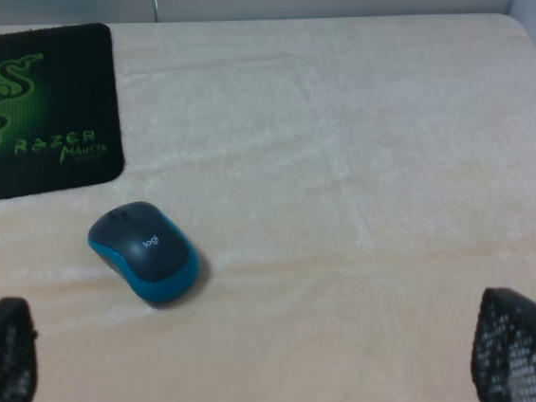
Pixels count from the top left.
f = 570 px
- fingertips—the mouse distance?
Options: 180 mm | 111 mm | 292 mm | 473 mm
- 292 mm
